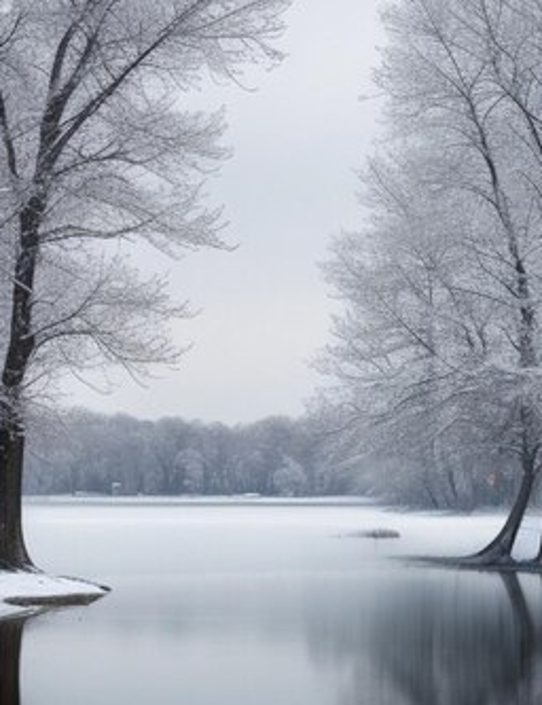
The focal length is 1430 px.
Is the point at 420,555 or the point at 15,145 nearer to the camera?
the point at 15,145

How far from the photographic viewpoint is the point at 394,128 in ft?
112

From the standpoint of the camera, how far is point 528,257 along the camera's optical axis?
3241cm

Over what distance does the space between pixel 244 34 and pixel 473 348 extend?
433 inches

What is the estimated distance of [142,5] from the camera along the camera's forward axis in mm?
23475

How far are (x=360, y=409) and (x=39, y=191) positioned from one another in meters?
12.7

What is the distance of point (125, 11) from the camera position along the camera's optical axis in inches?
916

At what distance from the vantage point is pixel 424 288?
32228mm

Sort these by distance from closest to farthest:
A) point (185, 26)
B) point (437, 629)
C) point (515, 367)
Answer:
point (437, 629)
point (185, 26)
point (515, 367)

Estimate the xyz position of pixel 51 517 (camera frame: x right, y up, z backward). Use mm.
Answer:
(-10233, -7691, -66983)

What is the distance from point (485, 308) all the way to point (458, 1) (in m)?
7.02

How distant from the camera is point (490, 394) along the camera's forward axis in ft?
102

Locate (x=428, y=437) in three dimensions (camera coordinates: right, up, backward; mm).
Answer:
(3455, -1844, -31781)

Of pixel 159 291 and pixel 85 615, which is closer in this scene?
pixel 85 615

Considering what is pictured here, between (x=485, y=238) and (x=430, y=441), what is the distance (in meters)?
4.69

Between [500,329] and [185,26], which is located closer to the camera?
[185,26]

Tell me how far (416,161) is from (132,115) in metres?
11.3

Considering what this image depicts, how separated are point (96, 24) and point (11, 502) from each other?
7.91 m

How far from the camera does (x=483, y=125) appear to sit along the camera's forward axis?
3247 cm

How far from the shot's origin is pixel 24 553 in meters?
23.8

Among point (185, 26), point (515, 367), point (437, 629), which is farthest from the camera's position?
point (515, 367)

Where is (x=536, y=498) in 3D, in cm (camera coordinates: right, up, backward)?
(1032, -565, -5667)

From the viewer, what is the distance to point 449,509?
7675 cm
